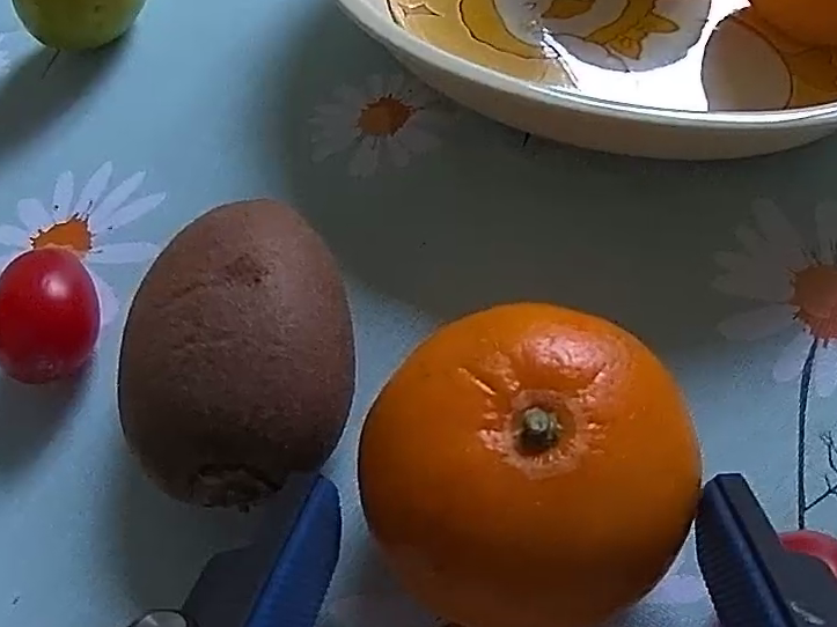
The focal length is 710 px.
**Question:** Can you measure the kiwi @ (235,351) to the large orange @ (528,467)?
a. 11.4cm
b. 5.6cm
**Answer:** b.

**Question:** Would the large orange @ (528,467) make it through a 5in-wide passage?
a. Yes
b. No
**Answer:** a.

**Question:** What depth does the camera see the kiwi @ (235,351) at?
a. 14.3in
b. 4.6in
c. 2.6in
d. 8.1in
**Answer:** b.

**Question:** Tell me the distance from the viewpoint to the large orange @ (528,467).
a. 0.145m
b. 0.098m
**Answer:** b.

